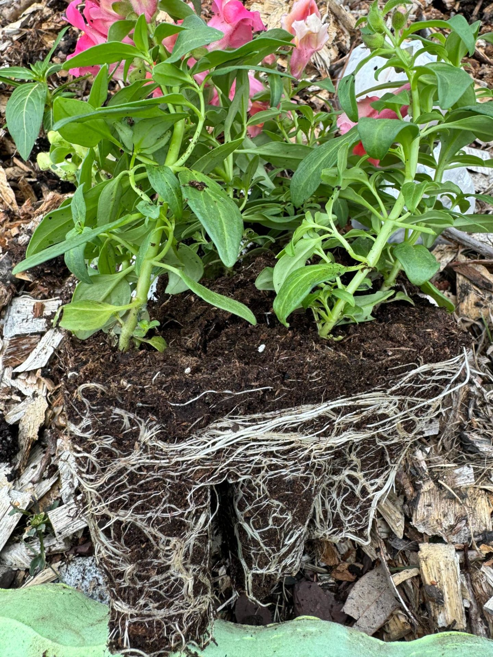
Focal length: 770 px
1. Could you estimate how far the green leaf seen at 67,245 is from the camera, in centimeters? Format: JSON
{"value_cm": 22.3}
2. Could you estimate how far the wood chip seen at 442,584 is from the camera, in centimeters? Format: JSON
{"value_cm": 29.5}
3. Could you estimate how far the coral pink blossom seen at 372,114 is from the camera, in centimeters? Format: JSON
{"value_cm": 27.2}
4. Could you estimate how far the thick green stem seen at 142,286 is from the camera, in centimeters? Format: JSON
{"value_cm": 24.5}
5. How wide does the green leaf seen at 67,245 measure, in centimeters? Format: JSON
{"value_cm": 1.0}
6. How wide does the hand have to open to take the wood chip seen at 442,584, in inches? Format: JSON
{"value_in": 0.5}
